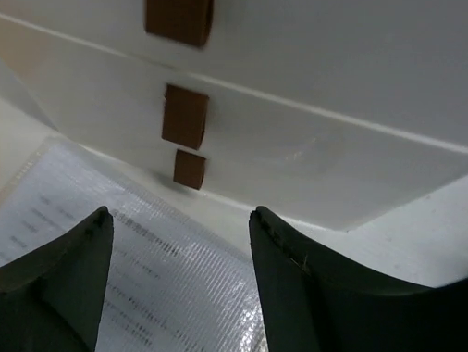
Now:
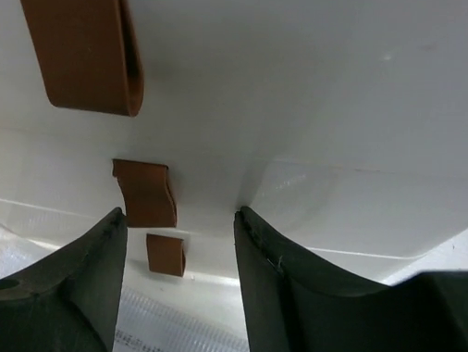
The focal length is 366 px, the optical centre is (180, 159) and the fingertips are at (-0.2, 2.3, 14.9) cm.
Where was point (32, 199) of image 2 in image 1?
[82, 107]
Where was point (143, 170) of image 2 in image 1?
[188, 97]
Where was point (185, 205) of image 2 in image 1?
[214, 133]
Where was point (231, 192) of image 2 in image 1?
[256, 130]
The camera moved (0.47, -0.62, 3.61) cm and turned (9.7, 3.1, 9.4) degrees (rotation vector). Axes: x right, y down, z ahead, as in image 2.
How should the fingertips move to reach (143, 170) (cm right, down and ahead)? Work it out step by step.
In image 1: (188, 97)
Lens distortion: small
With the camera's turn undone = (188, 97) rotated by (-9.7, -3.1, -9.4) degrees = (163, 160)
Shift in x = 163 - 143 = 20 px
Pixels from centre = 163 - 180 = -17 px
Depth = (focal length * move right - pixels from centre * move ahead) / shift = (366 * 0.47 - (-17) * 3.61) / 20 = (172.02 - (-61.37)) / 20 = 233.39 / 20 = 11.7 cm
Right of the camera = (x - centre x) * depth / focal length = (143 - 180) * 11.7 / 366 = -1.2 cm
Down from the camera = (y - centre y) * depth / focal length = (170 - 159) * 11.7 / 366 = 0.4 cm
From the fingertips = (right, down, depth) - fingertips = (-1.2, 0.4, 11.7) - (-0.2, 2.3, 14.9) = (-1.0, -1.9, -3.2) cm
Between the fingers? no
